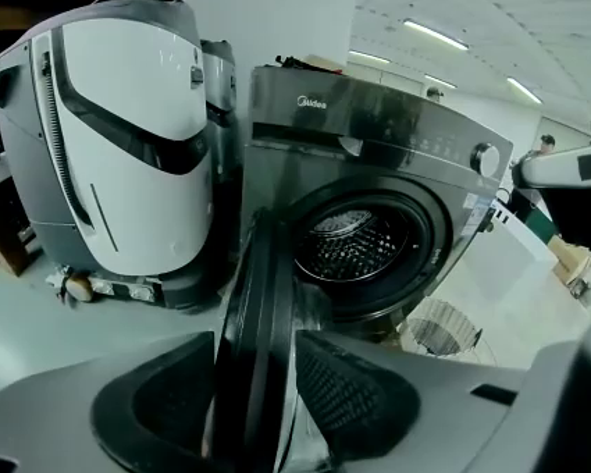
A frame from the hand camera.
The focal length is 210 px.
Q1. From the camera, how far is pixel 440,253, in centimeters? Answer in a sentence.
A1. From where the picture was taken, pixel 440,253 is about 53.7 cm away.

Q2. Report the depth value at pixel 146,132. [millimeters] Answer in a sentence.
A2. The camera is separated from pixel 146,132 by 410 mm.

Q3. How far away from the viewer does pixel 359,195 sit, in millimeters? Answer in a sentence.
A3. From the viewpoint of this photo, pixel 359,195 is 428 mm away.

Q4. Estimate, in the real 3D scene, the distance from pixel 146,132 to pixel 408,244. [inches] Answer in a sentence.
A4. A string stretched from pixel 146,132 to pixel 408,244 would measure 30.0 in.

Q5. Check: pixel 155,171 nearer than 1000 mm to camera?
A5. Yes.

